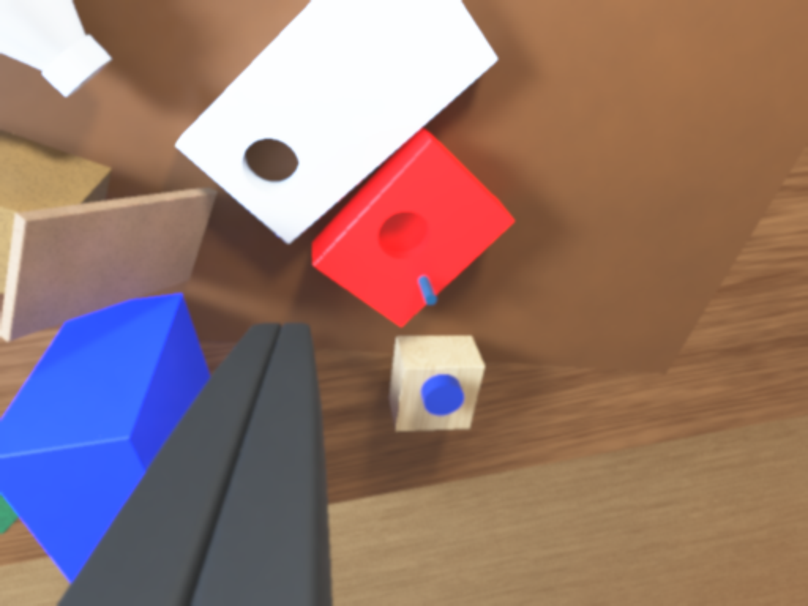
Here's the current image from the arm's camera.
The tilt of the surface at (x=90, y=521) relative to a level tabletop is 0 deg.
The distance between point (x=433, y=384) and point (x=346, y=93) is 0.211 metres.
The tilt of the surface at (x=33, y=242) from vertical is 34 deg.
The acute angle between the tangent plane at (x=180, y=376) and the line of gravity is 0 deg.
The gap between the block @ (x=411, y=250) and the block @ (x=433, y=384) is 0.033 metres.
